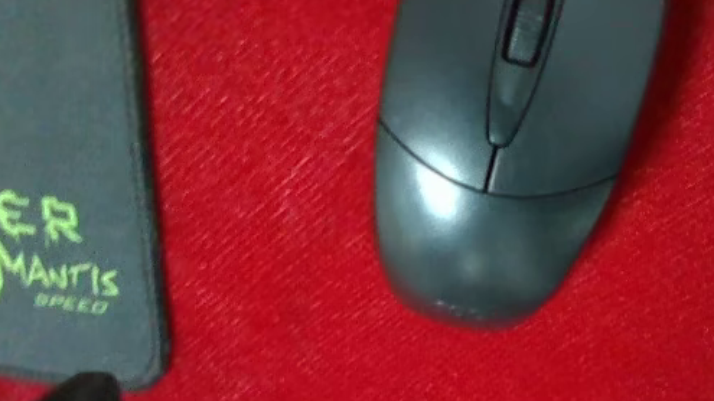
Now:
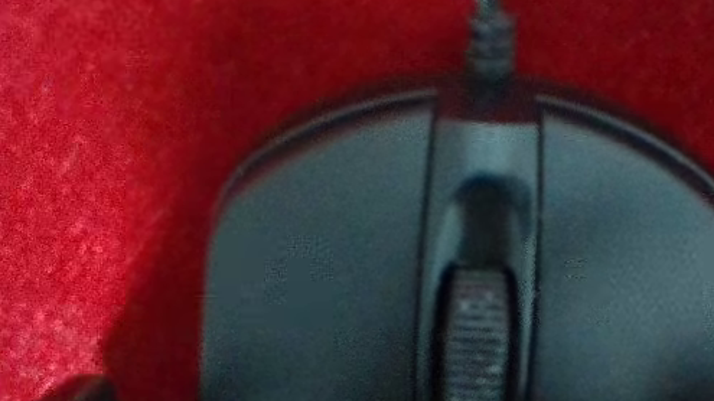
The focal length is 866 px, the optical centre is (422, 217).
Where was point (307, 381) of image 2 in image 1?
[447, 23]
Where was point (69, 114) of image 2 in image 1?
out of view
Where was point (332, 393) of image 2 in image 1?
[458, 30]
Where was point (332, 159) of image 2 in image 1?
out of view
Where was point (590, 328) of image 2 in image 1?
[587, 16]
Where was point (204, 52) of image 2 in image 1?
out of view
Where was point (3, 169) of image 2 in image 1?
out of view
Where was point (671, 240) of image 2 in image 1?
out of view
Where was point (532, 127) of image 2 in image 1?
out of view
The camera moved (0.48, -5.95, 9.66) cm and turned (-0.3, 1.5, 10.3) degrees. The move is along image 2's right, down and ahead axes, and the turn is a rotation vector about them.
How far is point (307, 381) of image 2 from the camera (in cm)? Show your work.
Match in image 1: (447, 23)
Lens distortion: small
With the camera's turn undone = (447, 23) rotated by (0.3, -1.5, -10.3) degrees = (389, 19)
Shift in y = 19 - 381 = -362 px
Pixels from centre = 19 - 217 = -198 px
Depth = (focal length · move down - pixels from centre · move ahead) / shift = (866 · (-5.95) - (-198) · 9.66) / (-362) = (-5152.7 - (-1912.68)) / (-362) = -3240.02 / (-362) = 9.0 cm
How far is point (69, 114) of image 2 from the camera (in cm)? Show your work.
Match in image 1: out of view, so can't triangulate
Estimated depth ≈ 10.6 cm
